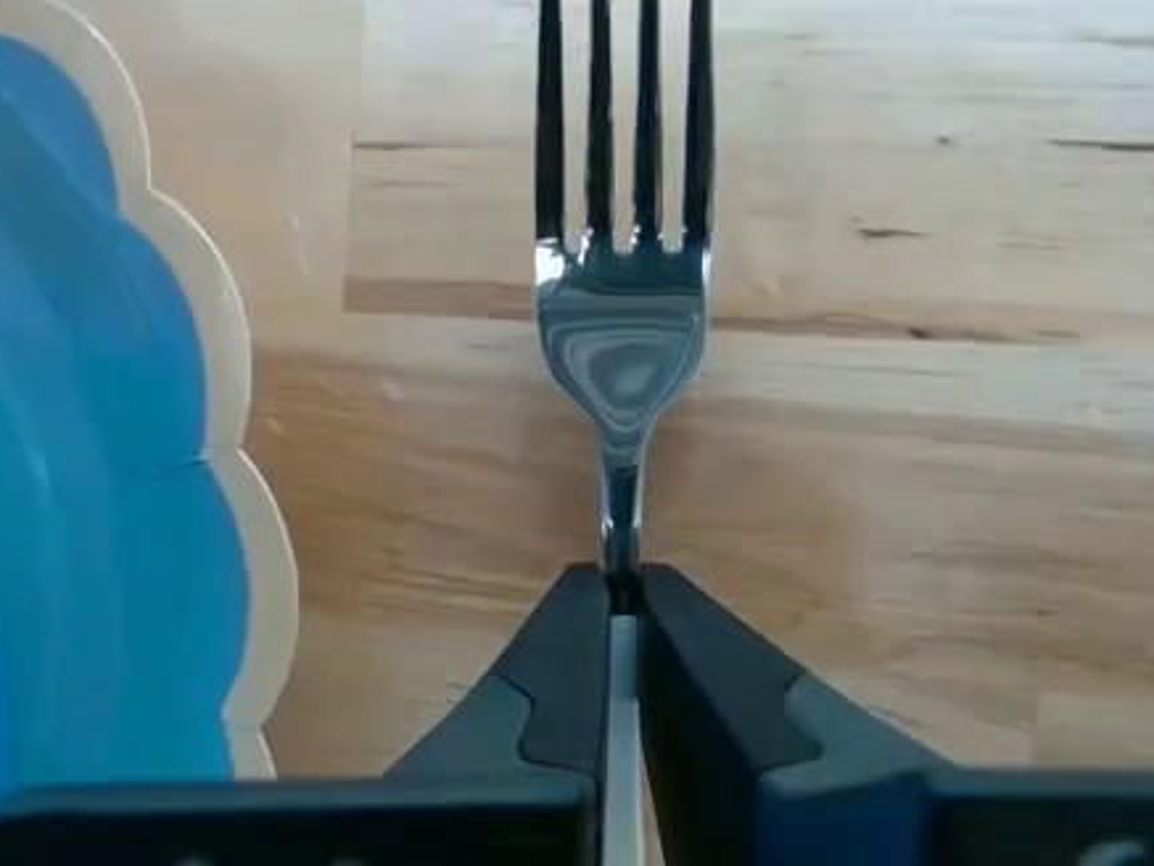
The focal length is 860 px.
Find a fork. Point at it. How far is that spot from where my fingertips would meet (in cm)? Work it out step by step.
Where the fingertips would meet: at (628, 604), depth ≈ 10.9 cm
Fork: at (621, 297), depth ≈ 11.0 cm
Ahead = object depth - fingertip depth = 11.0 - 10.9 = 0.1 cm
Right of the fingertips ≈ -0.1 cm
Down from the fingertips ≈ -3.9 cm
Straight-line distance = √(ahead² + right² + down²) = √(0.1² + (-0.1)² + (-3.9)²) = 3.9 cm
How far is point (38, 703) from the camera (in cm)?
13.5
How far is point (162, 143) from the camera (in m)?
0.146
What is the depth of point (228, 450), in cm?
13.3
